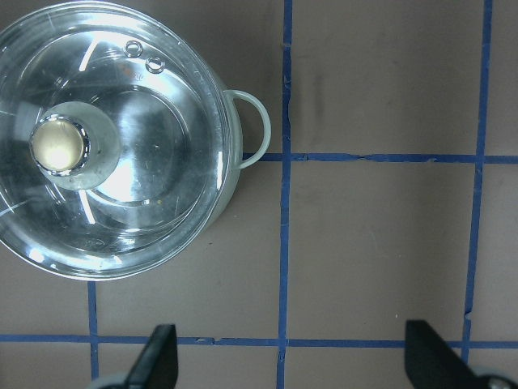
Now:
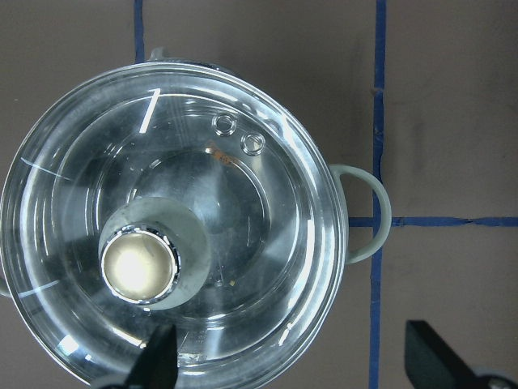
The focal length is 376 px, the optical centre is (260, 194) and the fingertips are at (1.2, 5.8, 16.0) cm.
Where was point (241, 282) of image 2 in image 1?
[167, 201]
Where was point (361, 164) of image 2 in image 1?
[272, 107]
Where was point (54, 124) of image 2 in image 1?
[3, 51]
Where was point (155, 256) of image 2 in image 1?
[70, 137]
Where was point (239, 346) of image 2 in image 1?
[151, 240]
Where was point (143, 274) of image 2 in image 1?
[60, 150]
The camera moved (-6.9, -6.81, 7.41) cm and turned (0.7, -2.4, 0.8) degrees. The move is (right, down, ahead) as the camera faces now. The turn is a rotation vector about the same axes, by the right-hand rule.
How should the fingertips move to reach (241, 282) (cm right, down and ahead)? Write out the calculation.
In image 1: (167, 201)
Lens distortion: small
Without the rotation = (167, 201) rotated by (-0.7, 2.4, -0.8) degrees = (184, 207)
Shift in y = 207 - 282 = -75 px
Pixels from centre = 207 - 194 = 13 px
Depth = (focal length * move down - pixels from centre * move ahead) / shift = (376 * (-6.81) - 13 * 7.41) / (-75) = (-2560.56 - 96.33) / (-75) = -2656.89 / (-75) = 35.4 cm
Right of the camera = (x - centre x) * depth / focal length = (241 - 260) * 35.4 / 376 = -1.8 cm
Down from the camera = (y - centre y) * depth / focal length = (282 - 194) * 35.4 / 376 = 8.3 cm
From the fingertips = (right, down, depth) - fingertips = (-1.8, 8.3, 35.4) - (1.2, 5.8, 16.0) = (-3.0, 2.5, 19.4) cm
Between the fingers? no
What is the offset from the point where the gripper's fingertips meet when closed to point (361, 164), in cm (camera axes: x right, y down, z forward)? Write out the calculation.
In image 1: (272, 107)
Lens distortion: small
Without the rotation = (272, 107) rotated by (-0.7, 2.4, -0.8) degrees = (287, 111)
Shift in x = 287 - 361 = -74 px
Pixels from centre = 287 - 260 = 27 px
Depth = (focal length * move right - pixels from centre * move ahead) / shift = (376 * (-6.9) - 27 * 7.41) / (-74) = (-2594.4 - 200.07) / (-74) = -2794.47 / (-74) = 37.8 cm
Right of the camera = (x - centre x) * depth / focal length = (361 - 260) * 37.8 / 376 = 10.2 cm
Down from the camera = (y - centre y) * depth / focal length = (164 - 194) * 37.8 / 376 = -3.0 cm
From the fingertips = (right, down, depth) - fingertips = (10.2, -3.0, 37.8) - (1.2, 5.8, 16.0) = (9.0, -8.8, 21.8) cm
Between the fingers? no
